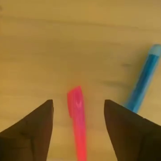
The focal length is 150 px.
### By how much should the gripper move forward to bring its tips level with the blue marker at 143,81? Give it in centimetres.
2.2

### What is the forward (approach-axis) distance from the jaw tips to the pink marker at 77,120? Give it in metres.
0.024

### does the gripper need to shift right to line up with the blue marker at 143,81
yes

